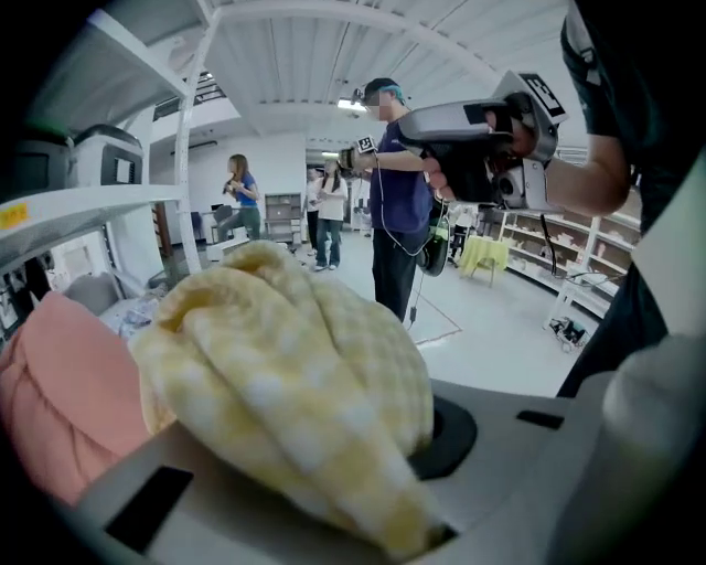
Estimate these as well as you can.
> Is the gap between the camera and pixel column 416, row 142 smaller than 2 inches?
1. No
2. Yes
1
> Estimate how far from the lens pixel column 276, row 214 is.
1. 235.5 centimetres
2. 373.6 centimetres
2
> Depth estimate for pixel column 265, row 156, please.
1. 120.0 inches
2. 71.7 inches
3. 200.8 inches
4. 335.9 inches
1
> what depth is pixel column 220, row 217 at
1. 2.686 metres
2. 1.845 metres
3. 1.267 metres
1
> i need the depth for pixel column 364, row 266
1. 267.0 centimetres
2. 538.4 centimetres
1
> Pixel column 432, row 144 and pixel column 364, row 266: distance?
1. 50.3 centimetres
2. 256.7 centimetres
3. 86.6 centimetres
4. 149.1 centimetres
2
